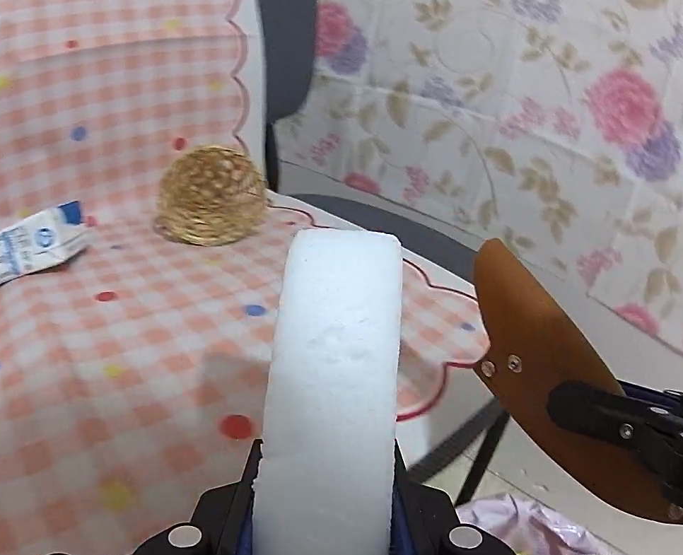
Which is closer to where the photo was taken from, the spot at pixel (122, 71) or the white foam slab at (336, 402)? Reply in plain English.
For the spot at pixel (122, 71) versus the white foam slab at (336, 402), closer to the camera is the white foam slab at (336, 402).
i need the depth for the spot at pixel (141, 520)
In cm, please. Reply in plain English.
The range from the camera to the spot at pixel (141, 520) is 13.8 centimeters.
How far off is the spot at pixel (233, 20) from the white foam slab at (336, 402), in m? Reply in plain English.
A string stretched from the white foam slab at (336, 402) to the spot at pixel (233, 20) would measure 0.472 meters.
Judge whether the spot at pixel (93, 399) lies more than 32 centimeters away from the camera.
no
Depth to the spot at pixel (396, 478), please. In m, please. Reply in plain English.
The spot at pixel (396, 478) is at a depth of 0.095 meters.
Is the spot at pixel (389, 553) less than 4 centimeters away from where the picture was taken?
no
